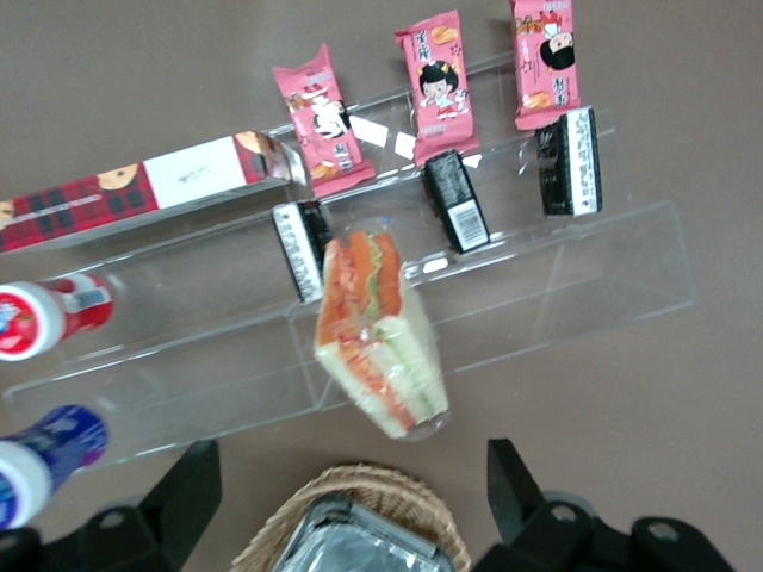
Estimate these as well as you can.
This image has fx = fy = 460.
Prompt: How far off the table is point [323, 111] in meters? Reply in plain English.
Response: Its height is 0.066 metres.

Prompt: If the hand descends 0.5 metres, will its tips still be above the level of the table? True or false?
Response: False.

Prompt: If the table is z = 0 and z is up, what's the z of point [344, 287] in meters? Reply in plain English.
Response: It's 0.214 metres up.

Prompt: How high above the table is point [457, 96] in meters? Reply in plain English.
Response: It's 0.067 metres up.

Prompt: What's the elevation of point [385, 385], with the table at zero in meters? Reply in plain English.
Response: It's 0.221 metres up.

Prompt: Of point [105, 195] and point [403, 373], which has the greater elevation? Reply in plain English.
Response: Point [403, 373] is higher.

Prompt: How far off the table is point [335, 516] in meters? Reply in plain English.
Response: Its height is 0.063 metres.

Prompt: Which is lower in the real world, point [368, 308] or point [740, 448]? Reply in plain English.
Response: Point [740, 448] is lower.

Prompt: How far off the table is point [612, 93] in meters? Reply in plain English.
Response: Its height is 0.000 metres.

